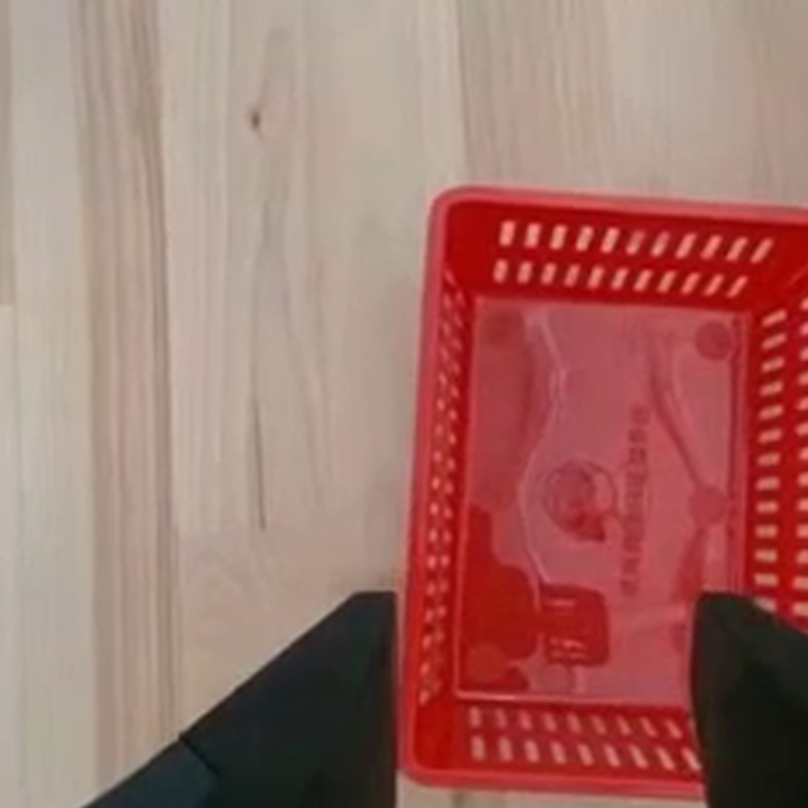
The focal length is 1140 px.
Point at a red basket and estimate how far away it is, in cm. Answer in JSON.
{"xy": [634, 449], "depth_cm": 34.7}
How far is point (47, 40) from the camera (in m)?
0.35
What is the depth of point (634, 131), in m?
0.36
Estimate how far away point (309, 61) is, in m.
0.36
